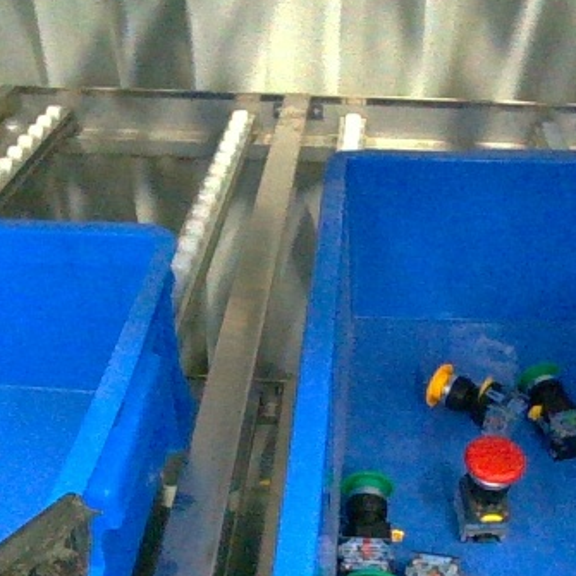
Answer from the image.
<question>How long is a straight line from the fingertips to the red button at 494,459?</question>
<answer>15.5 inches.</answer>
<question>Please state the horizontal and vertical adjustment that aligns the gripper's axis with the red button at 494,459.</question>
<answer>Right 4.9 inches, down 8.7 inches.</answer>
